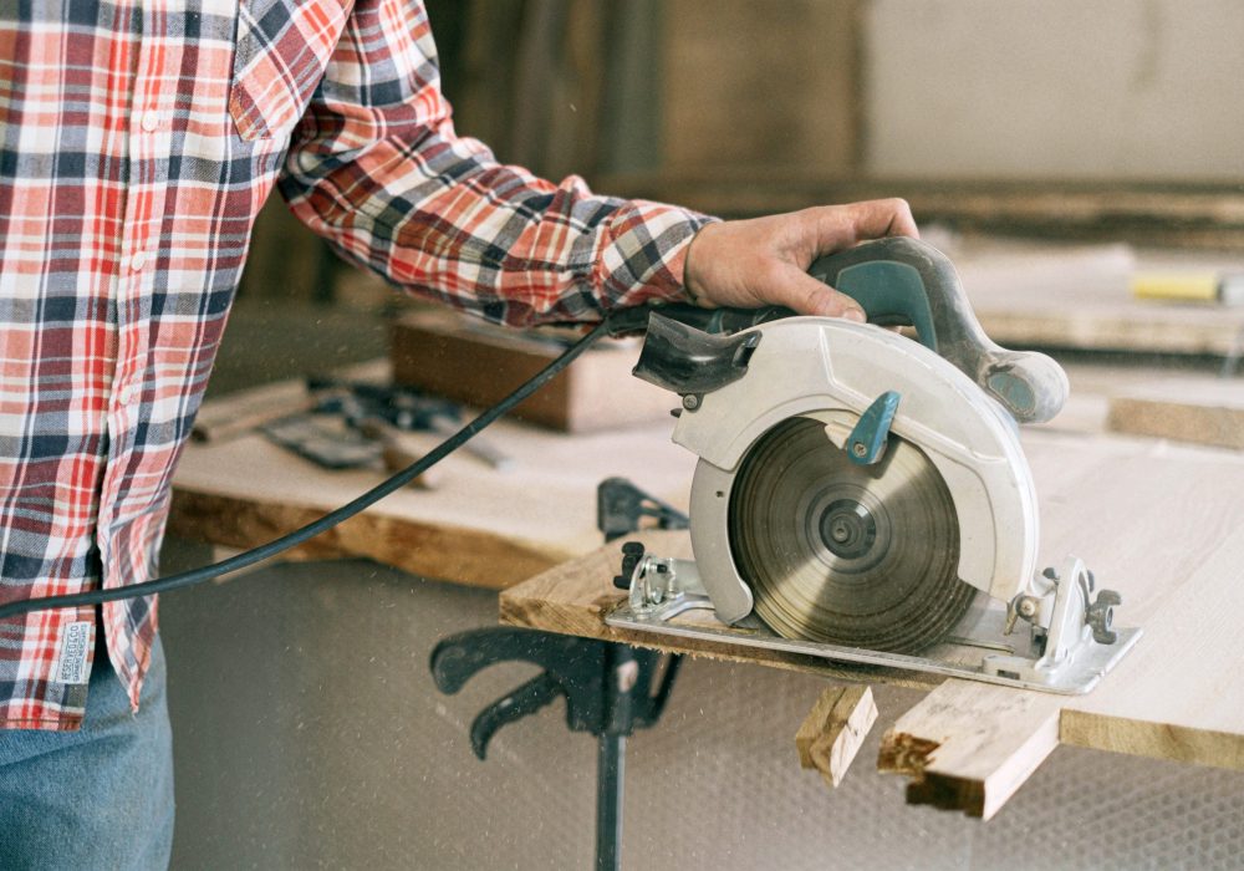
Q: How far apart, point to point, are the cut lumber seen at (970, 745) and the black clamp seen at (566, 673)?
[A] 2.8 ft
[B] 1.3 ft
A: B
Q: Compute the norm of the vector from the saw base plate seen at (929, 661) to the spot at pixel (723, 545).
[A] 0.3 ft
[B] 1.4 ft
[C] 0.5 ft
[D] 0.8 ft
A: C
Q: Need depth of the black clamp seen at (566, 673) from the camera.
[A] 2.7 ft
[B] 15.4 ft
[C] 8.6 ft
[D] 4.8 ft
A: D
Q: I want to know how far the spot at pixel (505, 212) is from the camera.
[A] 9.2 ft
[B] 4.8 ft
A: B
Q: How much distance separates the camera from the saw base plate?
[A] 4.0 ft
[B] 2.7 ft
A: A
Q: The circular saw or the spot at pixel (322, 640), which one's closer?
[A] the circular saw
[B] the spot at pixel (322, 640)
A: A
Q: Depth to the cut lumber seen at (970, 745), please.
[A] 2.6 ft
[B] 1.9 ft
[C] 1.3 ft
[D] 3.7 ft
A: D
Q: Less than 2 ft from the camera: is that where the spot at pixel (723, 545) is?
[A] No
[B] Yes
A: A
